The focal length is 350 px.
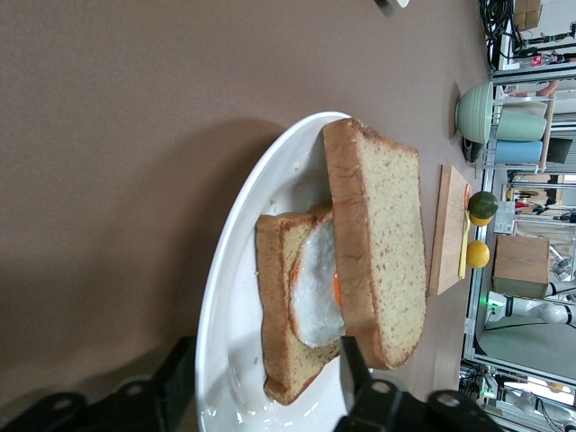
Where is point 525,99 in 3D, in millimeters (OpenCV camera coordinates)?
(639, -330, 942)

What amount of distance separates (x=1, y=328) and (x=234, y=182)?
107 millimetres

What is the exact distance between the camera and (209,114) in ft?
0.524

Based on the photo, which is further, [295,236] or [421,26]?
[421,26]

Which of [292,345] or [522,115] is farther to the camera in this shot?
[522,115]

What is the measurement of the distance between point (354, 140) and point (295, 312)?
0.095 m

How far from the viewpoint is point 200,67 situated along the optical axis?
15.3 cm

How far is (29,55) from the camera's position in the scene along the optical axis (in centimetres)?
10.1

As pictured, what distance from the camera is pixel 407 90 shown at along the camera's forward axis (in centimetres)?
40.5

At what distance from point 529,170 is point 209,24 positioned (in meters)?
1.135

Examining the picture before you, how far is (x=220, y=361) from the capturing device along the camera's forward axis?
0.142 meters

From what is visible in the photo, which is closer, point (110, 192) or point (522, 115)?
point (110, 192)

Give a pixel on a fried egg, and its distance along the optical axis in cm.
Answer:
[315, 288], 19.8 cm

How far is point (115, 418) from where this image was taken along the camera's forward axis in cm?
9.7

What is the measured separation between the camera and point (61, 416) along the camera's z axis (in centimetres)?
9.8

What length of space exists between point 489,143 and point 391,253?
958mm

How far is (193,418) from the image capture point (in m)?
0.167

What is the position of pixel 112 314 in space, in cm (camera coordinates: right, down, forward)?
(-6.6, 3.5, 12.9)

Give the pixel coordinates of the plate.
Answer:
[234, 297]
